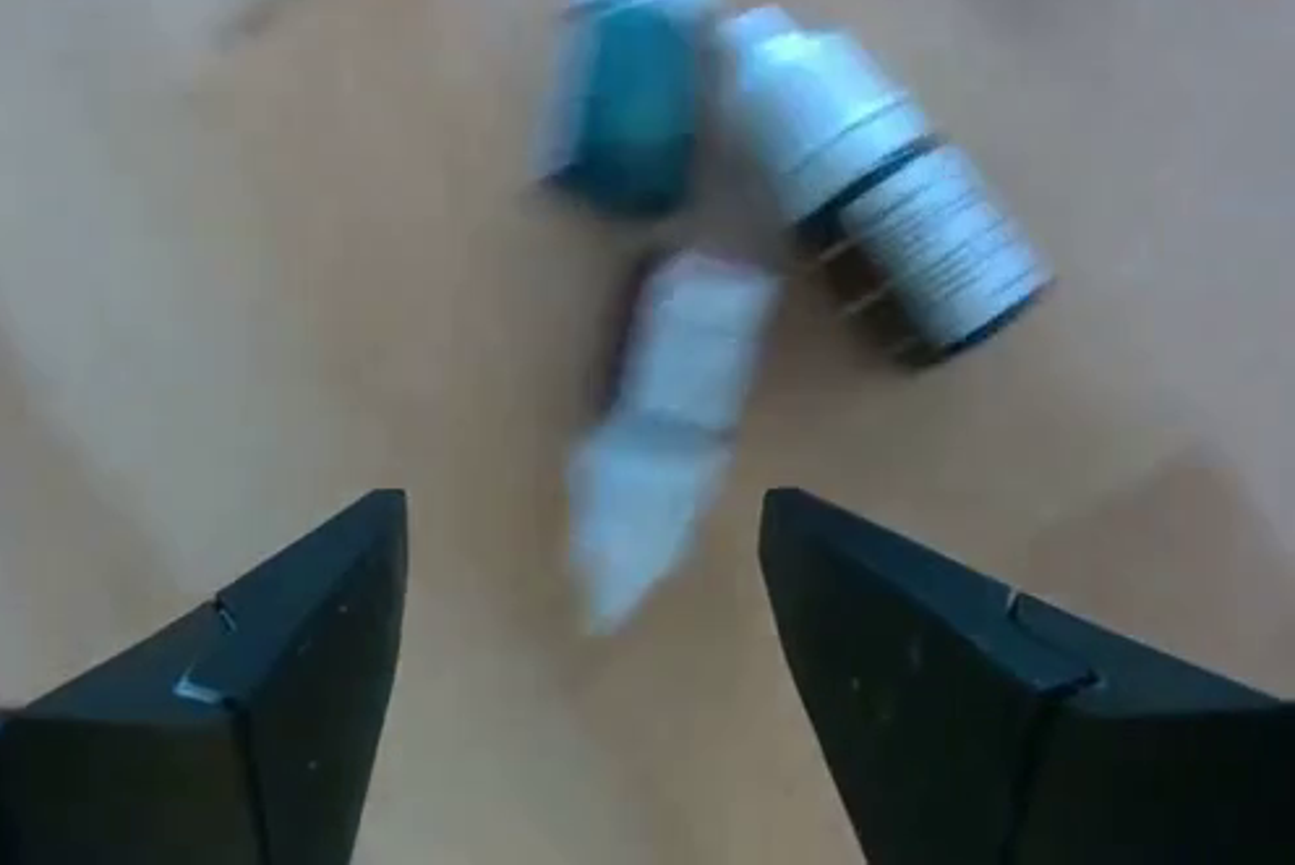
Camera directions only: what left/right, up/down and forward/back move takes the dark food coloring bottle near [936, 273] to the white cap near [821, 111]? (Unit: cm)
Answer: Left 1.3 cm / up 2.0 cm / forward 0.2 cm.
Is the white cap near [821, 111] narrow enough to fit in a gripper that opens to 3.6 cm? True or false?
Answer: True.
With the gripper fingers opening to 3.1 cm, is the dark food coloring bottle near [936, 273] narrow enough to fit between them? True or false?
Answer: True.
